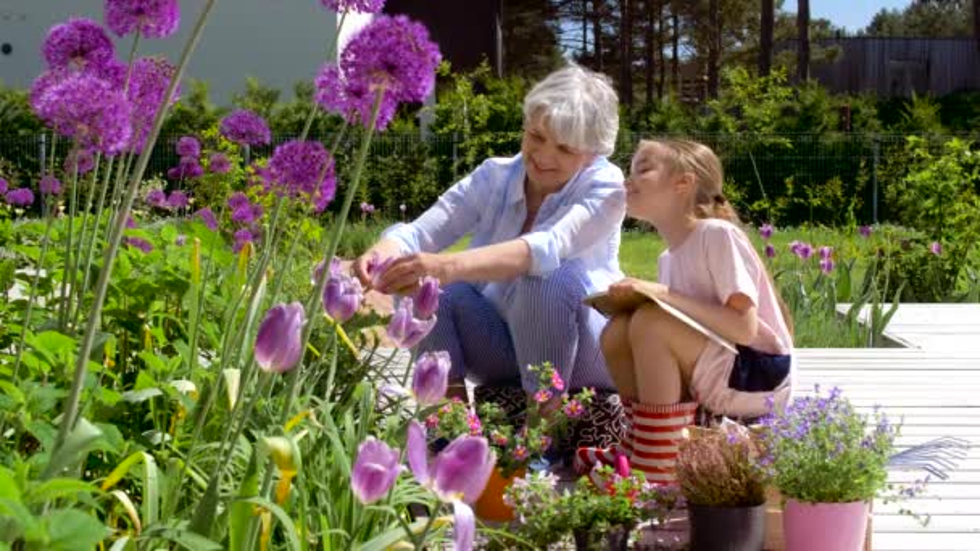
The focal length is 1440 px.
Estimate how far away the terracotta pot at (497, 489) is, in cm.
270.5
